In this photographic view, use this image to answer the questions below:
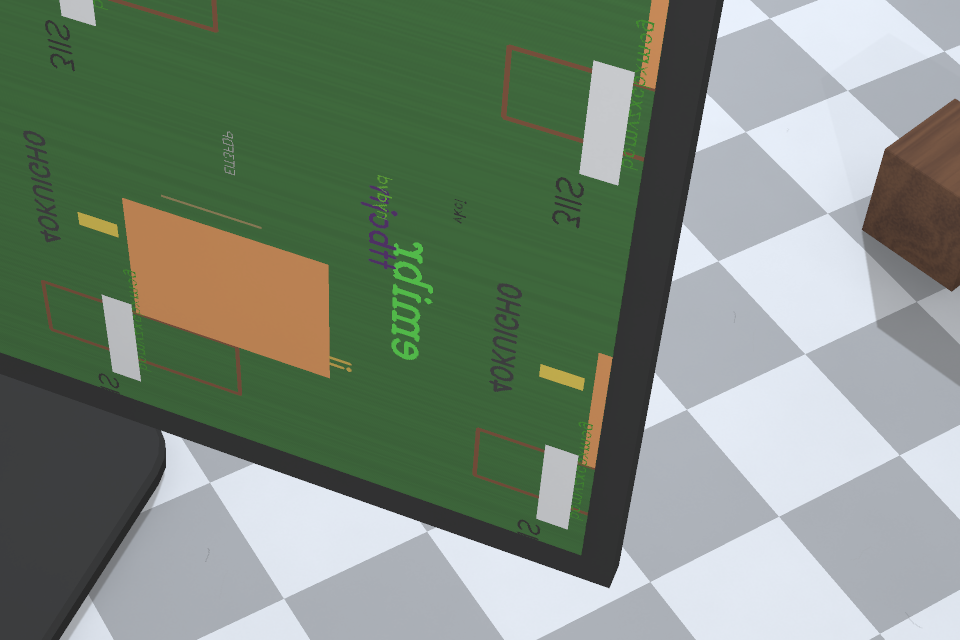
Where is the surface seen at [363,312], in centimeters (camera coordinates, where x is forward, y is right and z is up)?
(46.6, -2.9, 0.2)

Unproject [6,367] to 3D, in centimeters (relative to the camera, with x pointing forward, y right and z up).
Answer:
(54.5, -13.6, -1.4)

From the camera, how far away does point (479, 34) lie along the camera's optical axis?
0.39m

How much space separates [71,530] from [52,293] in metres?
0.17

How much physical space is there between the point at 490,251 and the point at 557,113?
0.05m

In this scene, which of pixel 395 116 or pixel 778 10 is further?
pixel 778 10

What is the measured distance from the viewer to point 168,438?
2.292ft

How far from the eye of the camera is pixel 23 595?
638mm

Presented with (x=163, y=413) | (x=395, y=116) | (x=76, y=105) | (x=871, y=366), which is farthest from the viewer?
(x=871, y=366)

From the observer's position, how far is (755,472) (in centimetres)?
70.2

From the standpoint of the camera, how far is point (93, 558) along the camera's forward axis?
650 mm

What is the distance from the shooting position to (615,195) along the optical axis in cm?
40.6

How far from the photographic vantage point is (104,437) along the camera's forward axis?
685mm

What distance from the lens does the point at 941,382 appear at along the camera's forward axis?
2.416 ft

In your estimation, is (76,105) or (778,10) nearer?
(76,105)

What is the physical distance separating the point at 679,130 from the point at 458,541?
31.4 cm

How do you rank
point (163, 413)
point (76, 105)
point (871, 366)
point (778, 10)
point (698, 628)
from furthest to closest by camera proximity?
1. point (778, 10)
2. point (871, 366)
3. point (698, 628)
4. point (163, 413)
5. point (76, 105)

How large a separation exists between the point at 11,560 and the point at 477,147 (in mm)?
309

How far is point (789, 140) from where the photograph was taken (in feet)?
2.71

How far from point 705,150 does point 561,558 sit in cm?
34.7

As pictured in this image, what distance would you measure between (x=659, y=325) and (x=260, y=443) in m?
0.14

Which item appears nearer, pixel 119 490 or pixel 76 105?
pixel 76 105

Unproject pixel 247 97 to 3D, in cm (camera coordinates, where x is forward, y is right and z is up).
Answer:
(42.8, -5.3, 5.0)
